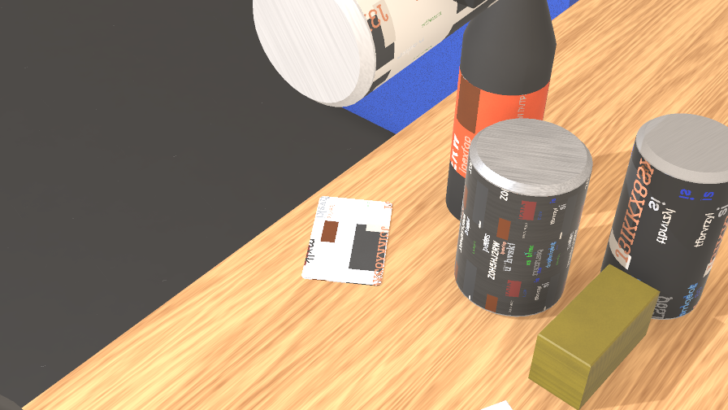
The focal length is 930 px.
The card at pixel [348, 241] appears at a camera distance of 65cm.
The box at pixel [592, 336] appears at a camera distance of 54cm.
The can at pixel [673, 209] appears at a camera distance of 54cm.
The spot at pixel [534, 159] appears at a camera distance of 55cm.
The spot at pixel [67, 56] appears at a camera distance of 225cm.
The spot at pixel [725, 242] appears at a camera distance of 66cm.
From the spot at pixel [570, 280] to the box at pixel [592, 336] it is 10cm.
